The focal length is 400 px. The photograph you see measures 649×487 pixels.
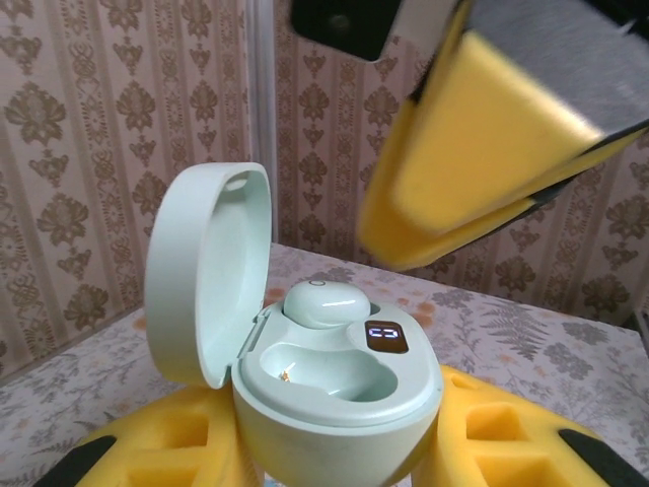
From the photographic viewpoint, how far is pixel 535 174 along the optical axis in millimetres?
80

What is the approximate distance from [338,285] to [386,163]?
0.164ft

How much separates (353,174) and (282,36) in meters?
0.300

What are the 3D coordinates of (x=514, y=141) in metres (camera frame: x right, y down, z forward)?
(0.038, -0.021, 0.079)

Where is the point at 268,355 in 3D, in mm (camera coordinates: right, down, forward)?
(-11, 21, 75)

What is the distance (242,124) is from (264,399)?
81.1cm

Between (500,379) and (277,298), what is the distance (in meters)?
0.351

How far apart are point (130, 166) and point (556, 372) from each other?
2.196ft

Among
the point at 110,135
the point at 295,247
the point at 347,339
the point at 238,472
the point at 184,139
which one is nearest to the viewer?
the point at 238,472

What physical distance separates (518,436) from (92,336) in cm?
61.5

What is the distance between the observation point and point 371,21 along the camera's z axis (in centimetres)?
14.9

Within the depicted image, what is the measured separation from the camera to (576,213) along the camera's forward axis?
24.93 inches

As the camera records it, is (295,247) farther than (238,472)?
Yes

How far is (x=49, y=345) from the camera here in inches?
21.29

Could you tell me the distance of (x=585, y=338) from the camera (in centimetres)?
57.7

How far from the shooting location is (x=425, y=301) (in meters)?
0.661

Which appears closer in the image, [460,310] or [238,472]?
[238,472]

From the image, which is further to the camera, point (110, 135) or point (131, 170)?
point (131, 170)

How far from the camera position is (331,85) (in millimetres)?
752

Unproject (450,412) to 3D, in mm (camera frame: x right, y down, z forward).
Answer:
(21, 28, 66)

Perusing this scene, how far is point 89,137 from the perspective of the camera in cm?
53.6

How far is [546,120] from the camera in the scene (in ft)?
0.252

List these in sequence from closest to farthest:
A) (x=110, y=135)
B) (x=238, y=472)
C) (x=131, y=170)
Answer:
(x=238, y=472) → (x=110, y=135) → (x=131, y=170)
